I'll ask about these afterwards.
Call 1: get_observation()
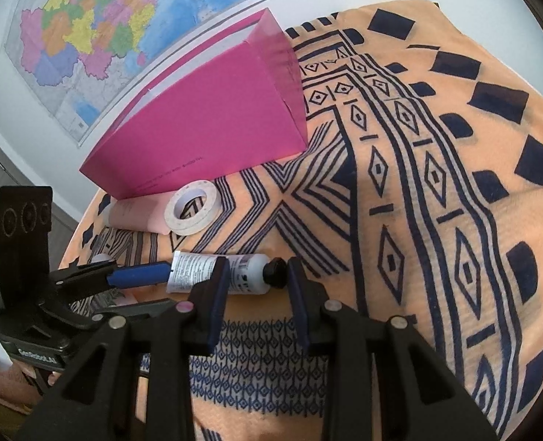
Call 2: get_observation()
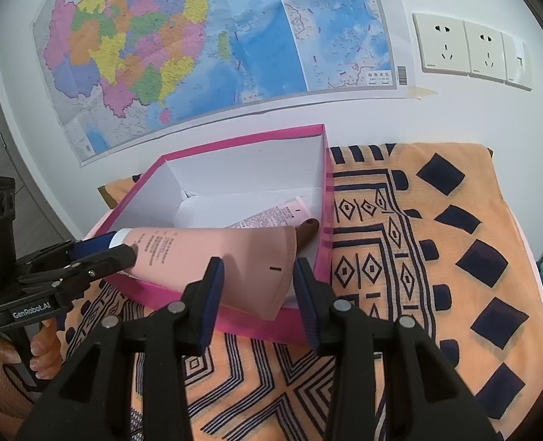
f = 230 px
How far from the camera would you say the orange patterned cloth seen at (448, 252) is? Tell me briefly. Roughly 20.6 centimeters.
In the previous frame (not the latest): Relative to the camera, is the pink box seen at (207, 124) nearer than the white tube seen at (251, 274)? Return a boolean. False
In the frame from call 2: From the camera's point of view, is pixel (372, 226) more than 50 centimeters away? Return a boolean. False
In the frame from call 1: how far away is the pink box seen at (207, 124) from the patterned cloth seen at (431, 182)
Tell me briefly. Estimated: 16.9 centimeters.
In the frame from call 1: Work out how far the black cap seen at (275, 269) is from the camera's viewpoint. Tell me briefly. About 11.6 centimeters from the camera.
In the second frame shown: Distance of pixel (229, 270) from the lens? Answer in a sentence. It's roughly 12.6 centimeters from the lens.
